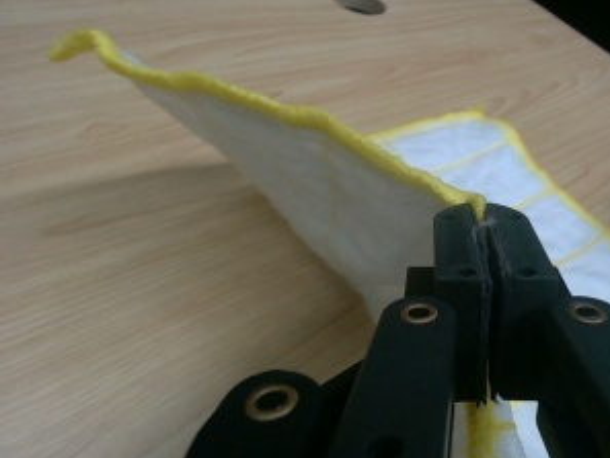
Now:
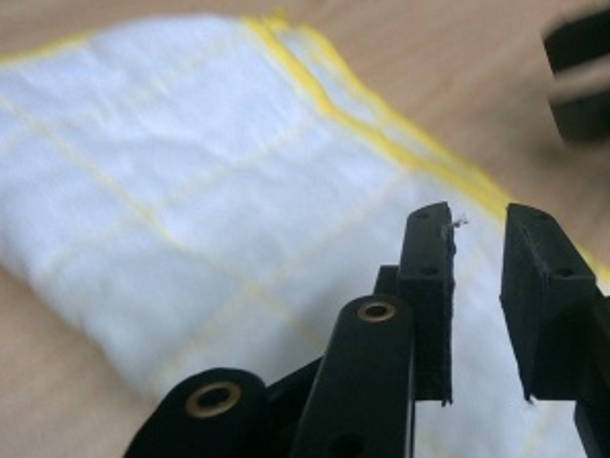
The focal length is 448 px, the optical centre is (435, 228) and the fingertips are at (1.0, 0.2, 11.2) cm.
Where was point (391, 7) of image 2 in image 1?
[546, 113]
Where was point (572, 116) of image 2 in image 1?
out of view
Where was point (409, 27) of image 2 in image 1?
[559, 129]
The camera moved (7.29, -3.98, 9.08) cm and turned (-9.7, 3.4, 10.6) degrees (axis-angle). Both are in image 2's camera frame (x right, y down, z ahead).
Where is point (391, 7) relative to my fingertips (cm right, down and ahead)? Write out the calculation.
In image 1: (546, 113)
Lens distortion: small
With the camera's turn undone = (546, 113) rotated by (9.7, -3.4, -10.6) degrees = (493, 12)
Shift in x = 493 - 391 = 102 px
Pixels from centre = 493 - 435 = 58 px
Depth = (focal length × move right - pixels from centre × move ahead) / shift = (448 × 7.29 - 58 × 9.08) / 102 = (3265.92 - 526.64) / 102 = 2739.28 / 102 = 26.9 cm
Right of the camera = (x - centre x) × depth / focal length = (391 - 435) × 26.9 / 448 = -2.6 cm
Down from the camera = (y - centre y) × depth / focal length = (7 - 228) × 26.9 / 448 = -13.3 cm
Offset = (right, down, depth) - fingertips = (-2.6, -13.3, 26.9) - (1.0, 0.2, 11.2) = (-3.6, -13.5, 15.7) cm
Would closing now pinch that exact spot? no
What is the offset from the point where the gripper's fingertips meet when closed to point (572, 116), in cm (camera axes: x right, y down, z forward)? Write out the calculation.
In image 1: out of view, so can't triangulate
Estimated depth ≈ 16.9 cm
Right of the camera = (x - centre x) × depth / focal length = (572 - 435) × 16.9 / 448 = 5.2 cm
Down from the camera = (y - centre y) × depth / focal length = (116 - 228) × 16.9 / 448 = -4.2 cm
Offset = (right, down, depth) - fingertips = (5.2, -4.2, 16.9) - (1.0, 0.2, 11.2) = (4.2, -4.4, 5.7) cm
Would closing now pinch that exact spot? no
